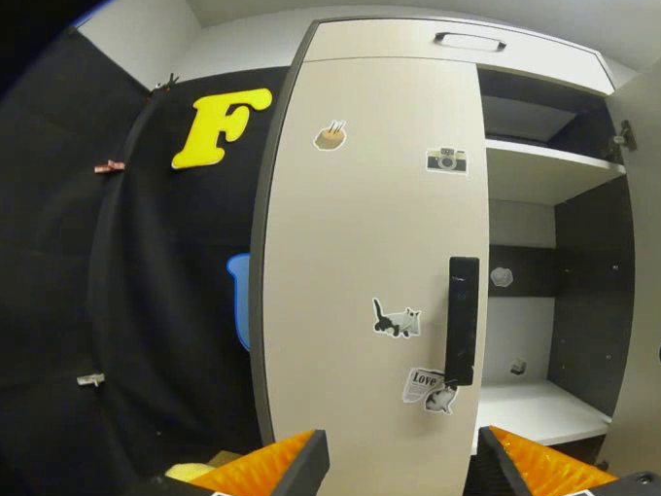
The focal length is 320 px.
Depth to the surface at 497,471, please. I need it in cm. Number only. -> 7.9
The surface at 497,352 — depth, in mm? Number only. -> 546
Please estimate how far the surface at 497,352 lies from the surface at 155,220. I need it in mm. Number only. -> 977
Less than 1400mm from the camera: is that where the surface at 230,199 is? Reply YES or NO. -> YES
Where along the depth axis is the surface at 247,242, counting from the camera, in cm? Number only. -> 78.1
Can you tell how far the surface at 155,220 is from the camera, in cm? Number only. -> 81.8
